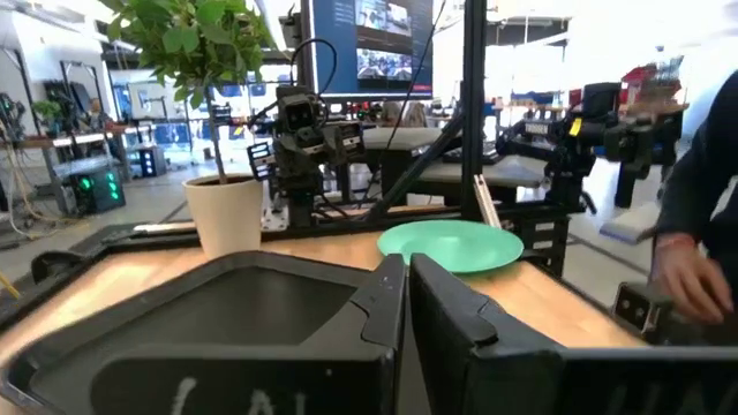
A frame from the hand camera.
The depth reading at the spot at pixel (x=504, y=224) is eighty-three centimetres.
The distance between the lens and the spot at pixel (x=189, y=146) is five hundred forty-five centimetres.
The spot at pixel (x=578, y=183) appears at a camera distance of eighty-three centimetres.
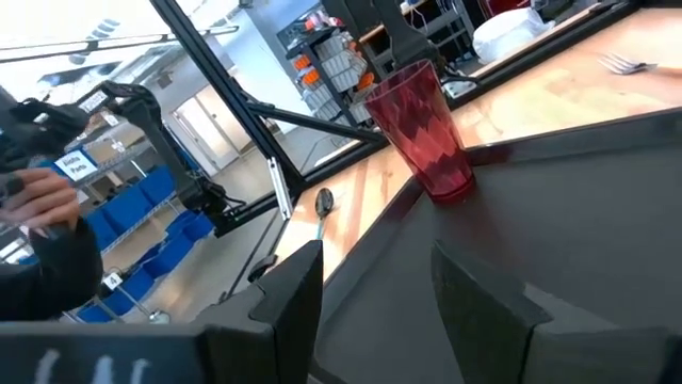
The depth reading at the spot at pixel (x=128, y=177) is three hundred fifty-two centimetres.
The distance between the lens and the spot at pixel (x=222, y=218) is ninety centimetres.
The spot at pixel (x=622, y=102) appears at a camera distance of thirty-nine centimetres.
